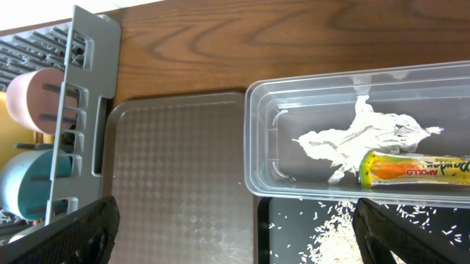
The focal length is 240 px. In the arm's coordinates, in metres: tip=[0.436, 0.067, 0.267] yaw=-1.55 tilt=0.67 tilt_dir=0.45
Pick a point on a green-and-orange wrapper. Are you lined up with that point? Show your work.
Green-and-orange wrapper: pixel (387, 169)
Where the gripper would land if lowered straight down: (283, 189)
Error right in the picture ≈ 0.117 m
Error up in the picture ≈ 0.023 m
Picture right, in the arm's axes = (cos(yaw), sin(yaw)) = (cos(-1.55), sin(-1.55)) = (0.021, -1.000)
Picture up, in the arm's axes = (-sin(yaw), cos(yaw)) = (1.000, 0.021)
Move = error right × picture right + error up × picture up = 0.117 × (0.021, -1.000) + 0.023 × (1.000, 0.021) = (0.025, -0.117) m
New position = tip + move = (0.436, 0.067) + (0.025, -0.117) = (0.461, -0.050) m
Distance to move = √(0.025² + (-0.117)²) = 0.120 m
Lined up (within 0.02 m)? 0.120 ≥ 0.02, so no
